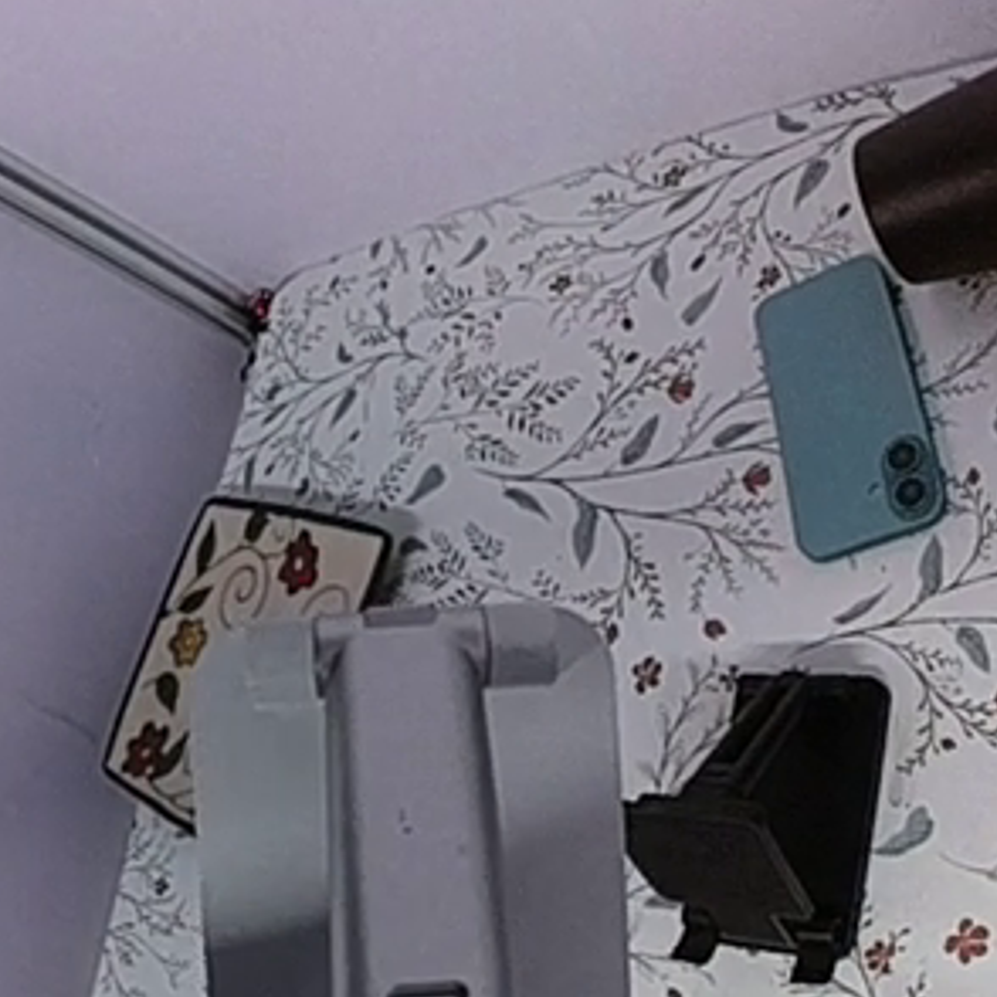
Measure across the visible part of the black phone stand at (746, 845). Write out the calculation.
Real size ≈ 10.7 cm
Edge pixels: (733, 945), (770, 676)
Apparent size = √((770 − 733)² + (945 − 676)²) = 272 px
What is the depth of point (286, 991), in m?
0.171
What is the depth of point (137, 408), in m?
0.878
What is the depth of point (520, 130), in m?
0.643
